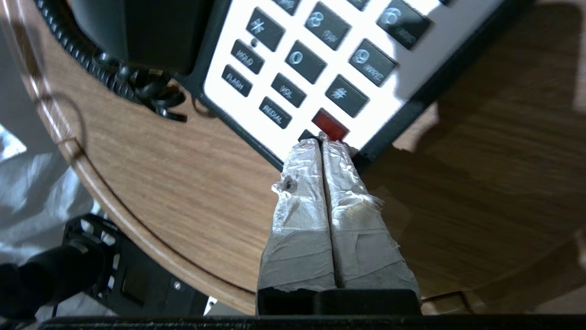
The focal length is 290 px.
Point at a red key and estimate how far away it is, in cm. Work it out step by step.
Pixel: (329, 125)
Edge pixels: (315, 115), (344, 138)
Span in the image = √((344 - 315)² + (138 - 115)²) = 37 px
Physical span ≈ 1.5 cm
Distance from the camera = focal length × physical span / span in the image = 290 × 1.5 / 37 = 11.8 cm
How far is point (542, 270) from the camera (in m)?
0.14
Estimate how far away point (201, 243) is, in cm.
22.8
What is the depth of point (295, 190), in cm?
10.0
